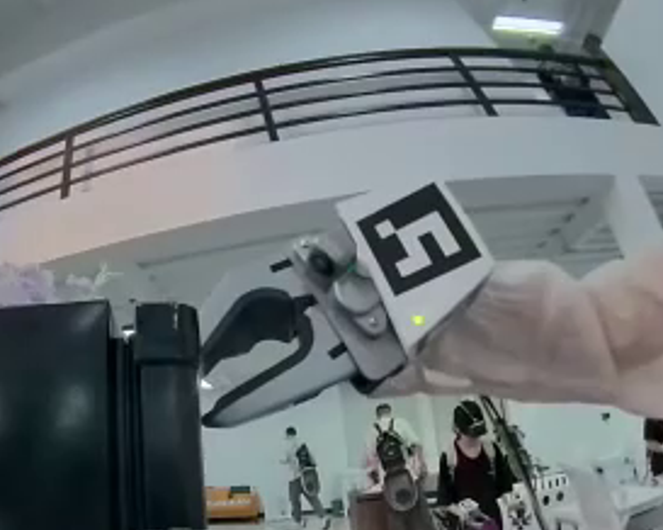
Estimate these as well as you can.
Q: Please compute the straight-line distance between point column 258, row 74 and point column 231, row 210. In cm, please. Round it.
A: Close to 131 centimeters.
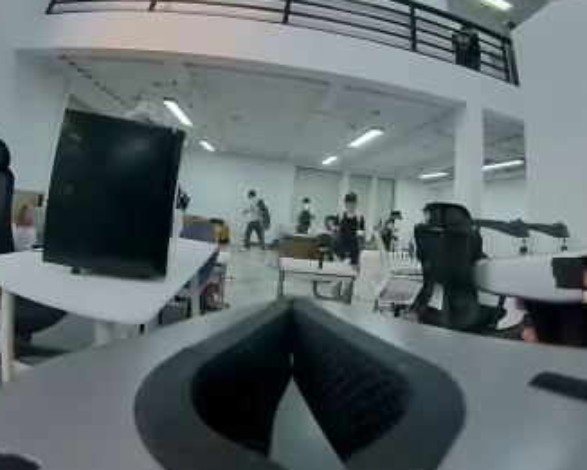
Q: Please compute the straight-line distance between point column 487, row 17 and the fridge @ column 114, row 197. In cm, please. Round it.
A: Close to 669 centimeters.
